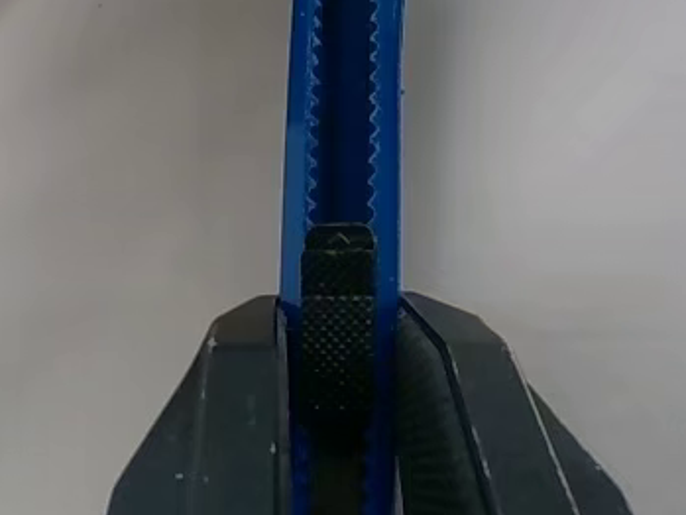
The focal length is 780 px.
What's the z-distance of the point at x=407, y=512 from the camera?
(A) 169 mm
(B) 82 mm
B
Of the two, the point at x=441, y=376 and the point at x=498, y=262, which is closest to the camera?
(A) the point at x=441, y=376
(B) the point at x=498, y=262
A
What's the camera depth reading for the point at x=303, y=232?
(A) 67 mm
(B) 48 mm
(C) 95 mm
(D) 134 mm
C
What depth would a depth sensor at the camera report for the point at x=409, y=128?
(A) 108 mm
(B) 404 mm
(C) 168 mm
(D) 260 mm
A
